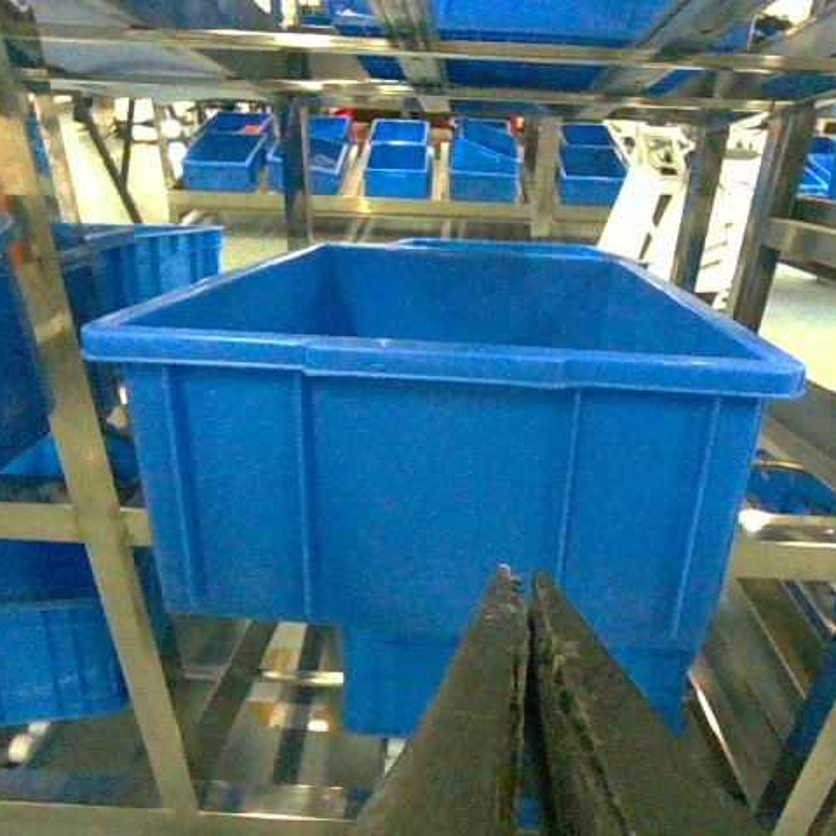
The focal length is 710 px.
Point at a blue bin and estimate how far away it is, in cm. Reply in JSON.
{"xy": [368, 422], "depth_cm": 34.5}
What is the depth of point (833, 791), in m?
0.760
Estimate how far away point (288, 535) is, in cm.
37.4
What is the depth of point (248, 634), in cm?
95.2
